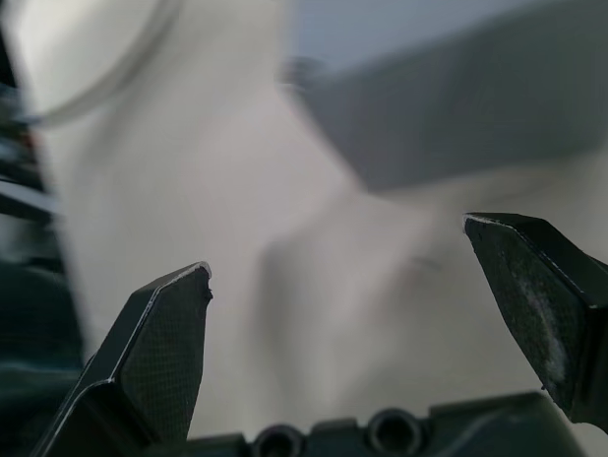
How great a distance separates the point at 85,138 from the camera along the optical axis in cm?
20.5

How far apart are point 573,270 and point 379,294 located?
0.055 metres

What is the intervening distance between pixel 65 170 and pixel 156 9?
110mm

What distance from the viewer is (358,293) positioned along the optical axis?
11.6 centimetres

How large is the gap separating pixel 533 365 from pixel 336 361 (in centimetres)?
5.1

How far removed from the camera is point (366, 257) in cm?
11.9

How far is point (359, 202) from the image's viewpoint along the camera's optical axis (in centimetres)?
12.6

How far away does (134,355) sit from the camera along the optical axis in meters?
0.066

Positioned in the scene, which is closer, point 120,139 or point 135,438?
point 135,438

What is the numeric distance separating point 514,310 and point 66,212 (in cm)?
19.4

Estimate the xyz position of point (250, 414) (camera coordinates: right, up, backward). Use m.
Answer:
(-0.016, -0.054, -0.112)

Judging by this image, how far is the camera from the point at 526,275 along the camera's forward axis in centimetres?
7.6

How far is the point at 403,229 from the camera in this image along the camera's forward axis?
0.385 ft

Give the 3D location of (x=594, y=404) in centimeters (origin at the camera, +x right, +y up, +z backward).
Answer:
(4.8, -2.9, -6.4)

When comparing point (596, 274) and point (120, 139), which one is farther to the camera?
point (120, 139)

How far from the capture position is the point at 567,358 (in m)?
0.066

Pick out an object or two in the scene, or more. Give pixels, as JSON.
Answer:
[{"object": "box", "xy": [453, 98]}]

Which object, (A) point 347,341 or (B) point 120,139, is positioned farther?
(B) point 120,139
